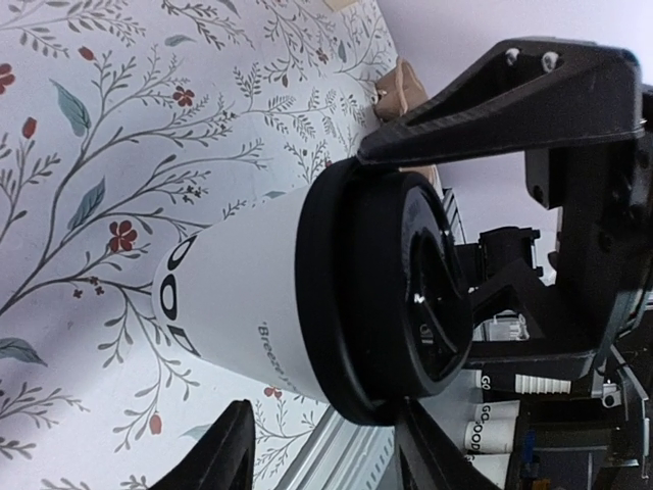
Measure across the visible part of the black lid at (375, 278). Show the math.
Actual size ~ 6.5 cm
Endpoints: (342, 161), (409, 396)
Size in the image = sqrt((409 - 342)**2 + (396 - 161)**2) = 244 px
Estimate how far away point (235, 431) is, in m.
0.074
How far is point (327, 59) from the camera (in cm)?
31.3
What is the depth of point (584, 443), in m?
2.537
